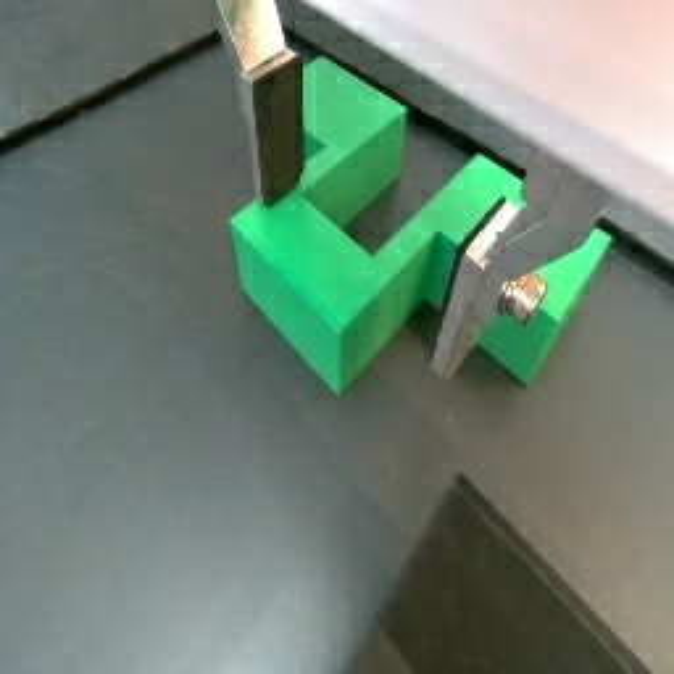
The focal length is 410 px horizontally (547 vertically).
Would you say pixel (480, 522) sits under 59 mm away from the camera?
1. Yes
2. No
2. No
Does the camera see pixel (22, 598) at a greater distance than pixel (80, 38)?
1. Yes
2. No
2. No
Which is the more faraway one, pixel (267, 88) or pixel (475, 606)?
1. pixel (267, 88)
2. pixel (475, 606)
1. pixel (267, 88)
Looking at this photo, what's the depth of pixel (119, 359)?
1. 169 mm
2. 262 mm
1. 169 mm
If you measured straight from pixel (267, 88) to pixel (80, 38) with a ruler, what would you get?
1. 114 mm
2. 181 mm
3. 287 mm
2. 181 mm
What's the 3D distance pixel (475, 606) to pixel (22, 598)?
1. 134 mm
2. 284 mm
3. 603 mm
1. 134 mm
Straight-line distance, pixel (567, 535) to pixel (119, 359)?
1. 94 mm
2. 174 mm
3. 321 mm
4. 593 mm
2. 174 mm
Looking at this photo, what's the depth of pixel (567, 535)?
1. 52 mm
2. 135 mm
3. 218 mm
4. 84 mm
2. 135 mm
